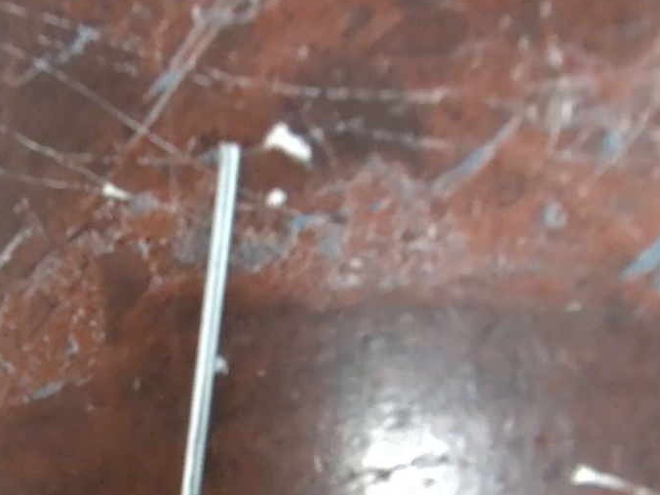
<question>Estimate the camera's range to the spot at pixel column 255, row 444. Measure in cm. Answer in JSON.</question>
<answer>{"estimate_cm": 8.2}</answer>
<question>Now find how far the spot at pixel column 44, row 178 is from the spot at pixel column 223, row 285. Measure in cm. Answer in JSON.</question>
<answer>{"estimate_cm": 2.4}</answer>
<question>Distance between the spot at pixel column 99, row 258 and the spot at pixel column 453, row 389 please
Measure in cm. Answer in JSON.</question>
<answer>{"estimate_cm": 4.5}</answer>
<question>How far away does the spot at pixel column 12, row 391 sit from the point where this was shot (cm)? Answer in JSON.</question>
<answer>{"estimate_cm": 7.4}</answer>
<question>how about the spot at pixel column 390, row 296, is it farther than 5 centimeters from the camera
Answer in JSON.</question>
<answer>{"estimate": true}</answer>
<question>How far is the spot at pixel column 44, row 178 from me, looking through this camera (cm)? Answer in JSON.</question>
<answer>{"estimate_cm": 7.0}</answer>
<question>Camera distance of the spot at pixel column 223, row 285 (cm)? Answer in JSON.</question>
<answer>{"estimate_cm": 7.7}</answer>
